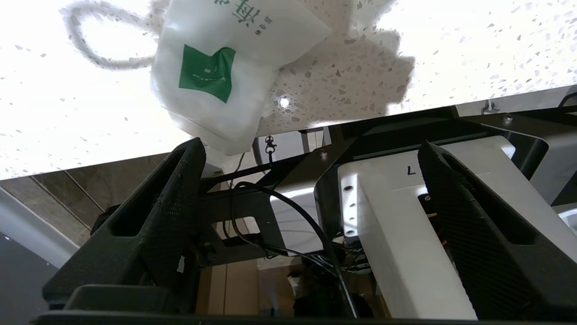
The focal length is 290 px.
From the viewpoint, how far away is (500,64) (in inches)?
6.64

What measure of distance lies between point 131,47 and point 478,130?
366mm

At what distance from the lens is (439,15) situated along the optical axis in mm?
146

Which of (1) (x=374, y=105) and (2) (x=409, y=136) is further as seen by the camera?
(2) (x=409, y=136)

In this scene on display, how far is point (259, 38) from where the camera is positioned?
4.89 inches

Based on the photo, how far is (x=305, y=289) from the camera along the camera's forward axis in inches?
95.99

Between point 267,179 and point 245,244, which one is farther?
point 245,244

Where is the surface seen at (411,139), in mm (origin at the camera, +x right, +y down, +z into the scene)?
(150, -32, 356)

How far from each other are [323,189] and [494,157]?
191 millimetres

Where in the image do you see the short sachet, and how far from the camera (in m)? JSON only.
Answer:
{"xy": [216, 72], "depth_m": 0.141}

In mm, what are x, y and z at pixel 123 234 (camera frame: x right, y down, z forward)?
(-43, 18, 77)

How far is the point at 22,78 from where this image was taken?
0.495 ft

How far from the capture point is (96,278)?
62 mm

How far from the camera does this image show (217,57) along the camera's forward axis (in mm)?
134

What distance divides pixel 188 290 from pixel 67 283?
13.67 inches

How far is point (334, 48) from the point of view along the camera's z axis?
0.504ft

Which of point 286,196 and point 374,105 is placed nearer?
point 374,105

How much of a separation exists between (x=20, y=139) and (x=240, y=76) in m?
0.143
